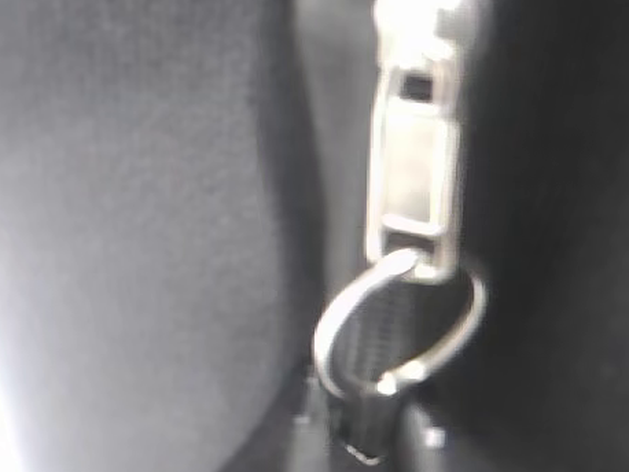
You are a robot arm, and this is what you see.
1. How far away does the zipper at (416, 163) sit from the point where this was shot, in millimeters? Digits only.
100
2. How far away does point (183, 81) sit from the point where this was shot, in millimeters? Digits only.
107
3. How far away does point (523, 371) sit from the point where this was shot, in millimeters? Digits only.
110
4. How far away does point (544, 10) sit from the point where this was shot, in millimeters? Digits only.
93
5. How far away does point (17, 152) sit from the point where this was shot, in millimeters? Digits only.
115
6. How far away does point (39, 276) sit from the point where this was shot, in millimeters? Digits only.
126
